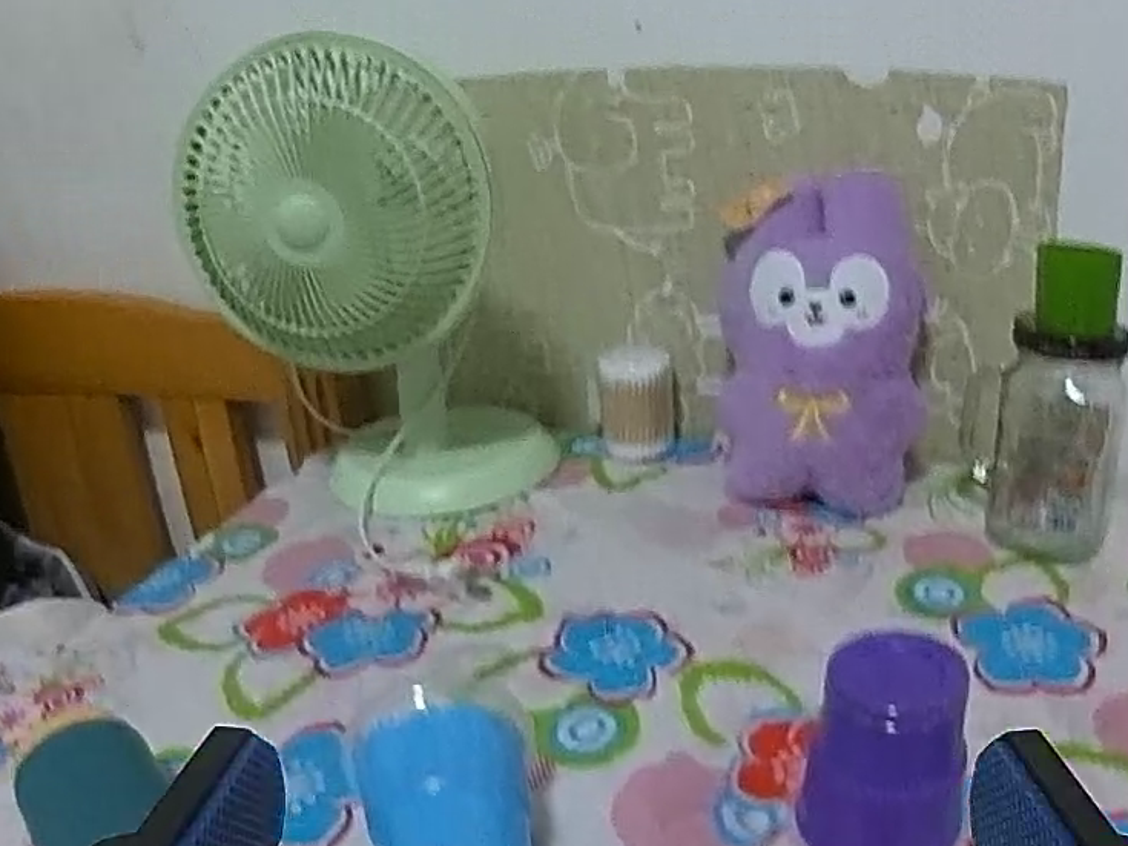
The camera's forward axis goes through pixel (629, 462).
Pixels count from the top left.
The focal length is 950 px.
Report the vector from the camera to the fuzzy purple plush rabbit as three numbers in millimeters, with axes x right, y down, z forward.
129, -131, 592
